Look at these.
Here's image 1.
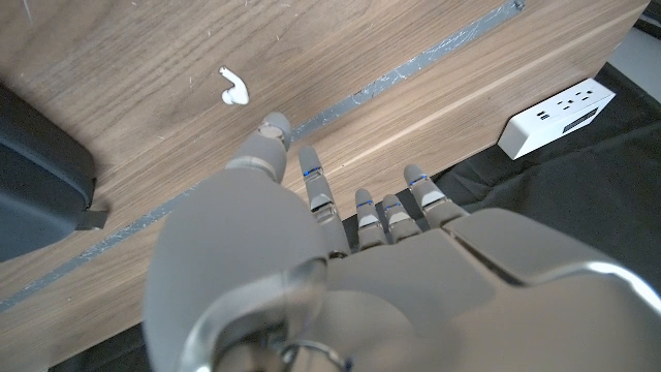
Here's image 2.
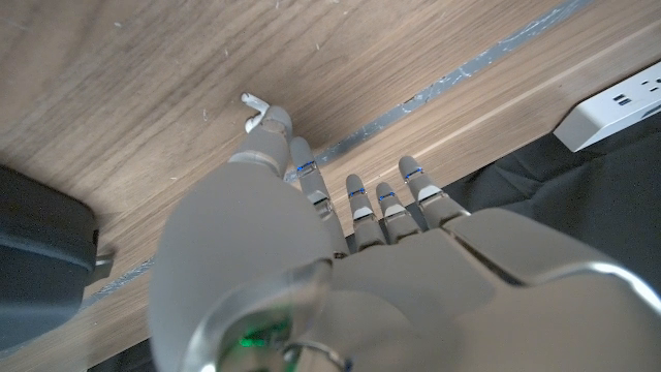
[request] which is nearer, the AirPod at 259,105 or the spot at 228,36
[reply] The spot at 228,36.
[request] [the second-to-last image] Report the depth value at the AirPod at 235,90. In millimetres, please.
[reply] About 213 millimeters.
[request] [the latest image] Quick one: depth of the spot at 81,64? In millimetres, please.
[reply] About 107 millimeters.
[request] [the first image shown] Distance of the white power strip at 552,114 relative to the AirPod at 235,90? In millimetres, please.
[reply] About 506 millimeters.
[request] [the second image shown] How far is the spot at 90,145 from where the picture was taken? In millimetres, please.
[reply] About 137 millimeters.
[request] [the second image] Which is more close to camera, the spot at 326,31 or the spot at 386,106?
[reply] The spot at 326,31.
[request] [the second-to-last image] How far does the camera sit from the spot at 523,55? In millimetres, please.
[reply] About 310 millimeters.
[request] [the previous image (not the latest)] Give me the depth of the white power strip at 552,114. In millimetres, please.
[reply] About 394 millimeters.
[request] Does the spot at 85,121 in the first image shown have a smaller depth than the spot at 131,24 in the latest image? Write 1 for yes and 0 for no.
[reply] 0
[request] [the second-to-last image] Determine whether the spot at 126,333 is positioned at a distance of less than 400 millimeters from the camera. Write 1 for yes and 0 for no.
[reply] 0
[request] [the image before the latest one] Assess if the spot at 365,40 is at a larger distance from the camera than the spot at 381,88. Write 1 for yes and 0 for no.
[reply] 0
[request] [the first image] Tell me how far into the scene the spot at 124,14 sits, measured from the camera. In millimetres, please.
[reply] About 152 millimeters.
